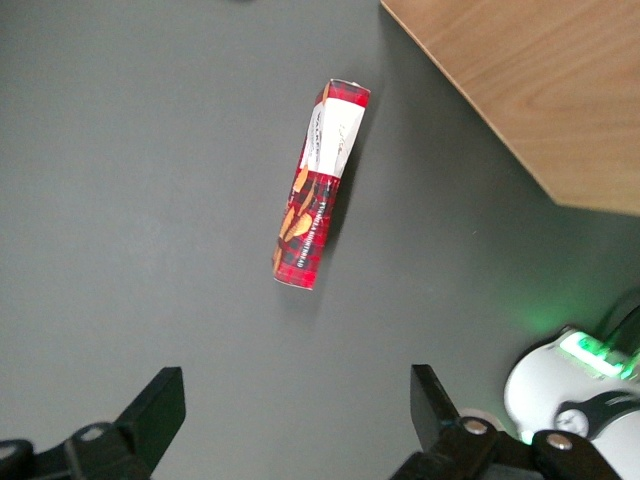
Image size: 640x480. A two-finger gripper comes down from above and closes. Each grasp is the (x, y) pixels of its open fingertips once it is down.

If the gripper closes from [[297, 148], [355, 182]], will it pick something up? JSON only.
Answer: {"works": true}

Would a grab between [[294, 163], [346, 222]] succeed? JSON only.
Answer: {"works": true}

